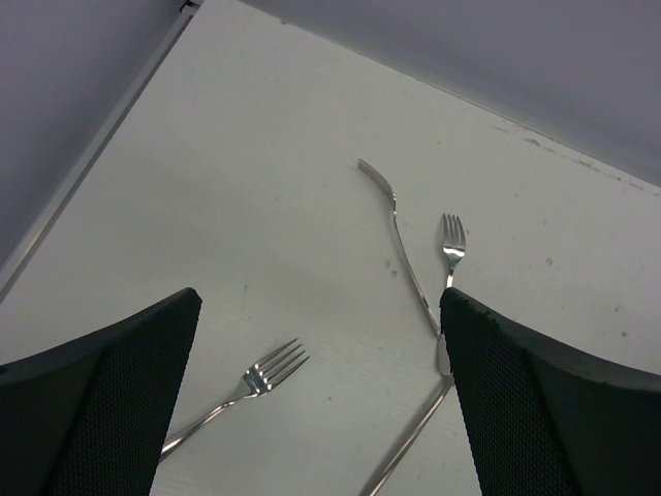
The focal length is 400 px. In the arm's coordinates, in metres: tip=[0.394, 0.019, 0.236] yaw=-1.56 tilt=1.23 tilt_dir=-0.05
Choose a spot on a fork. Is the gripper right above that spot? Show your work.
Fork: at (270, 371)
Going straight down, the gripper lands at: (279, 371)
Gap right in the image ≈ -0.009 m
Gap up in the image ≈ -0.001 m
Image right, in the arm's axes = (cos(yaw), sin(yaw)) = (cos(-1.56), sin(-1.56)) = (0.011, -1.000)
Image up, in the arm's axes = (-sin(yaw), cos(yaw)) = (1.000, 0.011)
Move = gap right · image right + gap up · image up = -0.009 · (0.011, -1.000) + (-0.001) · (1.000, 0.011) = (-0.001, 0.009) m
Target = tip + move = (0.394, 0.019) + (-0.001, 0.009) = (0.393, 0.028) m
Length of the move = √((-0.001)² + 0.009²) = 0.009 m
Lined up (within 0.02 m)? 0.009 < 0.02, so yes
